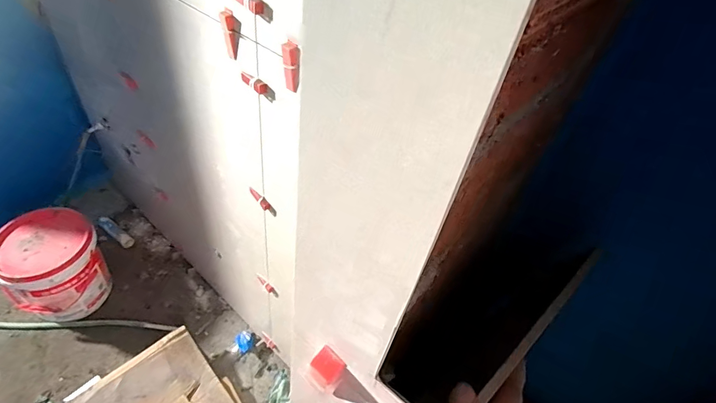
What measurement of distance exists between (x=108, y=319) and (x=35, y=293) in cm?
28.1

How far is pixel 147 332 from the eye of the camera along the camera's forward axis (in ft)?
4.929

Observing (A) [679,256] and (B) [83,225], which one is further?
(B) [83,225]

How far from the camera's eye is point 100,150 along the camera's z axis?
1607 millimetres

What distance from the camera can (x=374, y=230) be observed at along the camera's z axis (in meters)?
0.189

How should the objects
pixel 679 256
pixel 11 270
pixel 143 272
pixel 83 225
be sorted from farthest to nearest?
pixel 143 272 > pixel 83 225 > pixel 11 270 > pixel 679 256

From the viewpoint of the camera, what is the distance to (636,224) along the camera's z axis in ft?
1.498

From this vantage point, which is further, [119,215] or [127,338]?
[119,215]

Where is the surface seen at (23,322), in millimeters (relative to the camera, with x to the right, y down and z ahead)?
(-1227, 442, 1420)

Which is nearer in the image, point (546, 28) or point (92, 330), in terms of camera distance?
point (546, 28)

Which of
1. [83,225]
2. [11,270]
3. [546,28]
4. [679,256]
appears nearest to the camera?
[546,28]

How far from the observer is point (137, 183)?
170.5cm

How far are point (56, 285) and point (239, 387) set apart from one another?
2.349ft

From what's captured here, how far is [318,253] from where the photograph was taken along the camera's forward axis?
23.5 centimetres

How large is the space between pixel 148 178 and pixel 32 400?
2.807 feet

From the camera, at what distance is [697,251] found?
42.9 cm

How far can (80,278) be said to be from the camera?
1.375 metres

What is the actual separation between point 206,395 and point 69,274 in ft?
2.051

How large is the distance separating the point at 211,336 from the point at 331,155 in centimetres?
154.5

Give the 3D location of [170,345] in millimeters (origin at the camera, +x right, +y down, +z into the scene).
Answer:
(-657, 498, 1380)

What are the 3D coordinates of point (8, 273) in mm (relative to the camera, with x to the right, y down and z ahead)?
(-1125, 233, 1238)

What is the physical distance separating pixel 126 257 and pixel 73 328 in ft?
1.059

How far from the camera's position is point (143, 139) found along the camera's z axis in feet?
5.241
